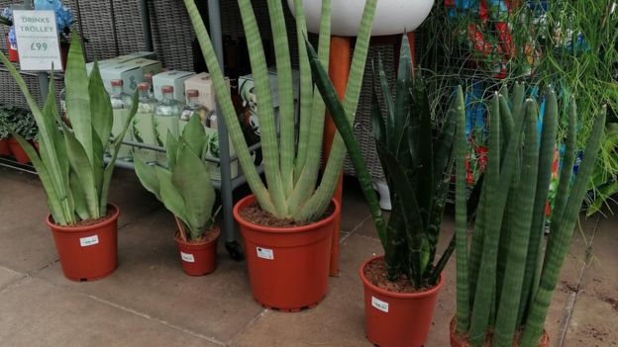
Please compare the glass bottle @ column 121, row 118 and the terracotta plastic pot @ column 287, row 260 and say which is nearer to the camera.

terracotta plastic pot

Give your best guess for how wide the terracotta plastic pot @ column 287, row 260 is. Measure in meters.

0.31

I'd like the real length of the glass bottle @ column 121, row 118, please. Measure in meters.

0.26

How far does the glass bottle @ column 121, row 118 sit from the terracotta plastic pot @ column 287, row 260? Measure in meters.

0.79

